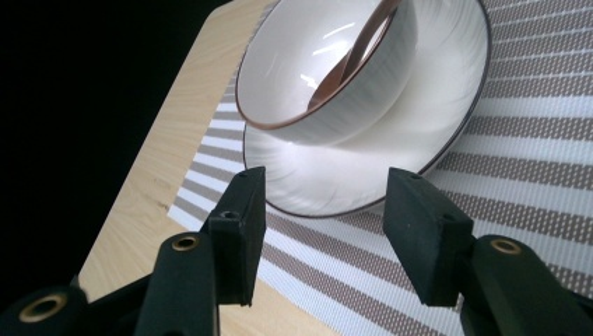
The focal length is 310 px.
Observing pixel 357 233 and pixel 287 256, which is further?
pixel 287 256

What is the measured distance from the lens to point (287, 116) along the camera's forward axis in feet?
0.688

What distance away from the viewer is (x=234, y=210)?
0.248 feet

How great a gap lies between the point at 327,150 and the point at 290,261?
83 mm

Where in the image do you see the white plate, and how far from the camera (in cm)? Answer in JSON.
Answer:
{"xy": [329, 182], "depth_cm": 20.6}

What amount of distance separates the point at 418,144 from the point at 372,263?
0.241 feet

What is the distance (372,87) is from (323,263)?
0.113 m

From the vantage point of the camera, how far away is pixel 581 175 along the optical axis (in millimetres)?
129

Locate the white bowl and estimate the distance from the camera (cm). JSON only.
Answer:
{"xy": [353, 80], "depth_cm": 13.5}

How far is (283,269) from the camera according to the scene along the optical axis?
0.707 ft

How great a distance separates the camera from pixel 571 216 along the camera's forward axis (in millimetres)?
126

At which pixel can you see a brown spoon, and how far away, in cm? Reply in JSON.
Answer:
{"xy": [357, 48], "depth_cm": 14.6}

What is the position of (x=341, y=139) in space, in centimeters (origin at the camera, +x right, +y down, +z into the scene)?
(2.6, -1.6, 17.3)

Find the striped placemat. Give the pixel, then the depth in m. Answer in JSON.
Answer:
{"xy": [530, 161], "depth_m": 0.143}

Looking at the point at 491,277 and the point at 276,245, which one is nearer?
the point at 491,277

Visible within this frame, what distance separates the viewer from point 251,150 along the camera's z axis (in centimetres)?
24.4

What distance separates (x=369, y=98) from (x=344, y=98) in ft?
0.049

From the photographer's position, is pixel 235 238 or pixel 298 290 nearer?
pixel 235 238

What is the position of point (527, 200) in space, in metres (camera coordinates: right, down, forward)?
(0.106, 0.015, 0.138)

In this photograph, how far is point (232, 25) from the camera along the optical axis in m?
0.452

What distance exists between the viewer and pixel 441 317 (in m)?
0.142
